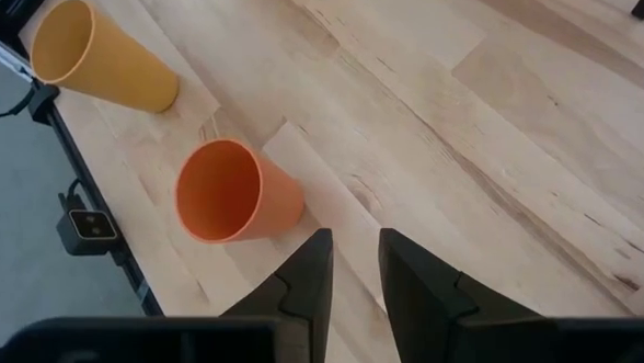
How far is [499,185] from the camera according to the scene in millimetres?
290

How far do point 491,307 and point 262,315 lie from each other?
0.039 m

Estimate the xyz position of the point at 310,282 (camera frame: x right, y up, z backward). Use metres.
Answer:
(-0.002, -0.020, -0.070)

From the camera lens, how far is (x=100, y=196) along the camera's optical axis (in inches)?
17.81

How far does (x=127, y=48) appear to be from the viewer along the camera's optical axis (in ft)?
1.174

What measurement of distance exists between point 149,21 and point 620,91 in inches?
20.92

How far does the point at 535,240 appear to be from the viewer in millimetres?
274

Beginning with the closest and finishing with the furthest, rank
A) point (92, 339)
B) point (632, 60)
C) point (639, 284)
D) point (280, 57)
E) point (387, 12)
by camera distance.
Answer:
point (92, 339), point (639, 284), point (632, 60), point (387, 12), point (280, 57)

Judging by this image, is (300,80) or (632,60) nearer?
(632,60)

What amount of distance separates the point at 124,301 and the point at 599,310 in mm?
461

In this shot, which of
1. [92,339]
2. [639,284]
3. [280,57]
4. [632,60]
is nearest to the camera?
[92,339]

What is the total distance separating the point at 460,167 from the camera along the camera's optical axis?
11.96 inches

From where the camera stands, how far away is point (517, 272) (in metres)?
0.275

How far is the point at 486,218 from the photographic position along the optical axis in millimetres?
289

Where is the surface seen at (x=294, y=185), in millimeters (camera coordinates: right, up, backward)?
(-26, -4, -332)

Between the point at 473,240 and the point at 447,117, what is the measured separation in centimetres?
10.9

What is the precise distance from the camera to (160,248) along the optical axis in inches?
15.90

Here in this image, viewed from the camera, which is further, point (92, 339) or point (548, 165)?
point (548, 165)

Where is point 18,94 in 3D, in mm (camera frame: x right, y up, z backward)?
(-479, 136, -555)

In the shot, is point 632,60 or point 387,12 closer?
point 632,60

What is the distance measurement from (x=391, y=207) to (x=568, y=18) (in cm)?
22.1

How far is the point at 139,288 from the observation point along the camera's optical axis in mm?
405

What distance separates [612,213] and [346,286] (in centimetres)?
21.7
